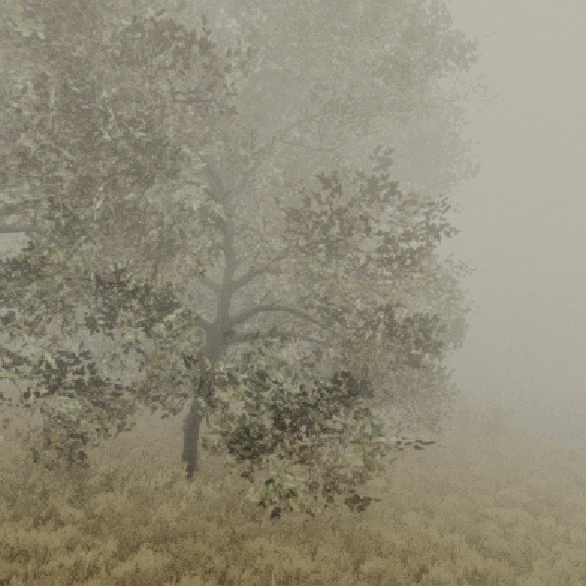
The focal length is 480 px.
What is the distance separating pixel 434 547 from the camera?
30.4 feet

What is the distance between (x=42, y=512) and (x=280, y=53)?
491 inches

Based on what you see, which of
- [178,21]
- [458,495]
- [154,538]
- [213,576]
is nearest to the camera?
[213,576]

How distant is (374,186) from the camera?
1044 cm

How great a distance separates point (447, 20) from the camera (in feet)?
43.3

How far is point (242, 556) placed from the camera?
8573mm

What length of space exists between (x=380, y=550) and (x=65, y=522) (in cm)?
608

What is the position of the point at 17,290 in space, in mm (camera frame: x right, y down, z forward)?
(-5145, -84, 9619)

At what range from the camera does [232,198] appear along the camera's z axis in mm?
14052

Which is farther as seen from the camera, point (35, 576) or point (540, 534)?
point (540, 534)

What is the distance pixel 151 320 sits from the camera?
952 cm

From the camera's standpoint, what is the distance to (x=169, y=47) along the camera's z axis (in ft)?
24.9

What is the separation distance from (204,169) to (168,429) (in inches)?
389

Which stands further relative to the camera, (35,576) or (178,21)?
(178,21)

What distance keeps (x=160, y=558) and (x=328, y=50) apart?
449 inches

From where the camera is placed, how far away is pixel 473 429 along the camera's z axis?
26.6m

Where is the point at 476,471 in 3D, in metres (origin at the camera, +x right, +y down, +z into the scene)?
(6.22, 5.95, 15.85)

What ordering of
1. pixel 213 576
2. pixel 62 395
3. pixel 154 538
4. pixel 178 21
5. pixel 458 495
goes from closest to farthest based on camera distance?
1. pixel 213 576
2. pixel 154 538
3. pixel 62 395
4. pixel 178 21
5. pixel 458 495

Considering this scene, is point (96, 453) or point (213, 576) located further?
point (96, 453)

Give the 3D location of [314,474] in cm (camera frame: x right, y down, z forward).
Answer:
(68, 493, 1339)

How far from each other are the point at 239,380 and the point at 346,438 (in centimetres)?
304

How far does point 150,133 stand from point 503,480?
46.2ft

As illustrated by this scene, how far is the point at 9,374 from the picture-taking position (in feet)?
31.7
